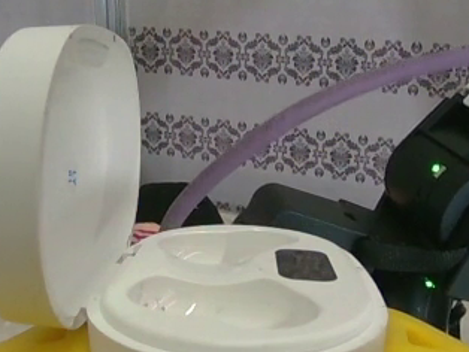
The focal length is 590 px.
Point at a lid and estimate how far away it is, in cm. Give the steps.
Pixel: (42, 102)
Opposite edges: (54, 27), (54, 325)
Span in the image = 325 - 27 = 298 px
Actual span ≈ 4.3 cm
Distance from the camera = focal length * actual span / span in the image = 590 * 4.3 / 298 = 8.5 cm
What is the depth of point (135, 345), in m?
0.073
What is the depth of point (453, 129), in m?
0.306
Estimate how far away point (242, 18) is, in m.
0.829
